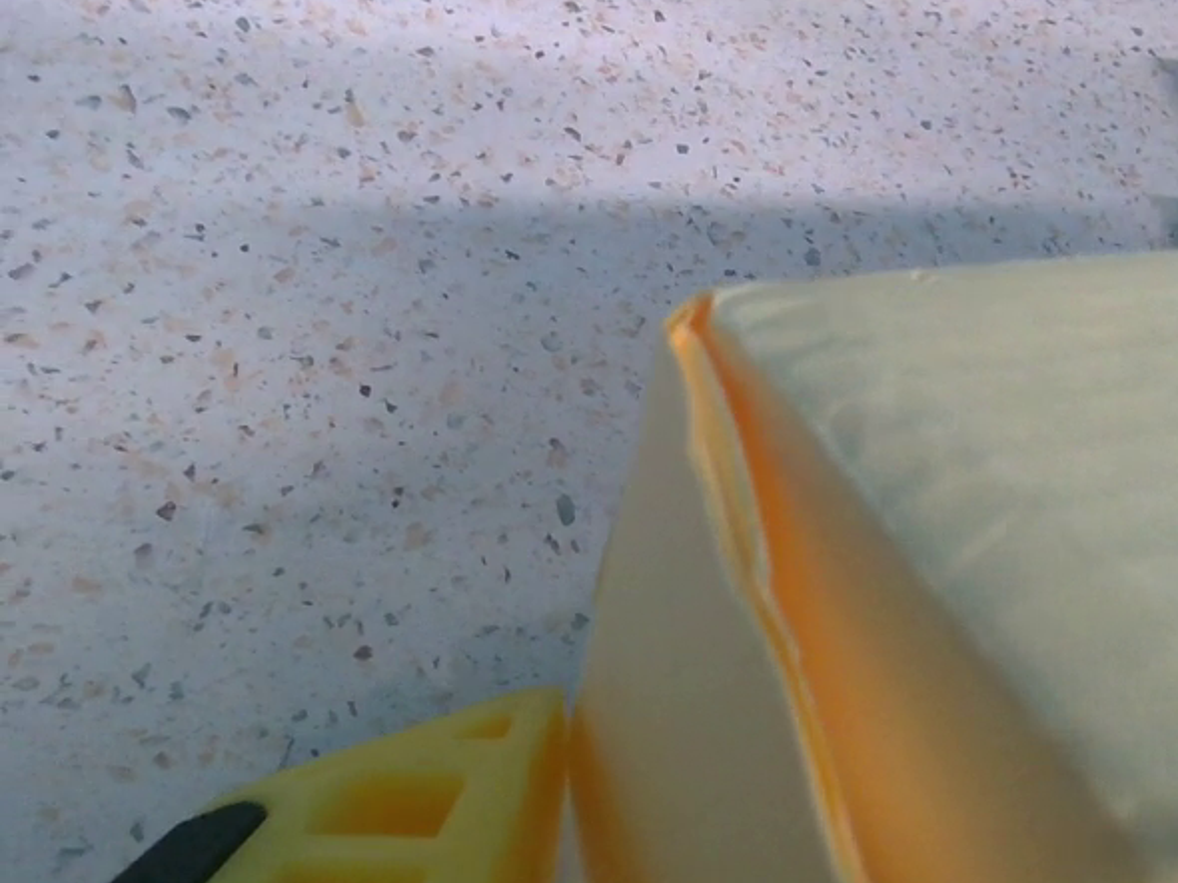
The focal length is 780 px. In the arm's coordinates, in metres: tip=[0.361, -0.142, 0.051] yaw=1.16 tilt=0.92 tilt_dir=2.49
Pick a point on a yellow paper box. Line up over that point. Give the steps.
Yellow paper box: at (933, 654)
Where the gripper would land: (577, 743)
Gap right in the picture ~ 0.012 m
Gap up in the picture ~ 0.004 m
Picture right, in the arm's axes = (cos(yaw), sin(yaw)) = (cos(1.16), sin(1.16)) = (0.399, 0.917)
Picture up, in the arm's axes = (-sin(yaw), cos(yaw)) = (-0.917, 0.399)
Move = gap right * picture right + gap up * picture up = 0.012 * (0.399, 0.917) + 0.004 * (-0.917, 0.399) = (0.001, 0.013) m
Target = tip + move = (0.361, -0.142) + (0.001, 0.013) = (0.362, -0.129) m
Distance to move = sqrt(0.001**2 + 0.013**2) = 0.013 m
Already lined up (within 0.02 m)? 0.013 < 0.02, so yes
